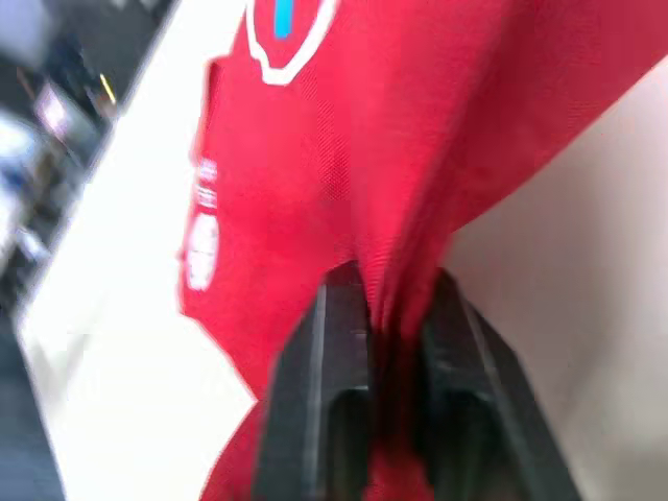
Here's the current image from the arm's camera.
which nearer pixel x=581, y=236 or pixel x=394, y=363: pixel x=394, y=363
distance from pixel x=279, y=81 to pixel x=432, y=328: 4.1 inches
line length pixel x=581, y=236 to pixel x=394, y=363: 2.6 inches
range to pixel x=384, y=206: 2.6 inches
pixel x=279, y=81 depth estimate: 5.2 inches
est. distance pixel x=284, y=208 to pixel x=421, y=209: 2.6 inches
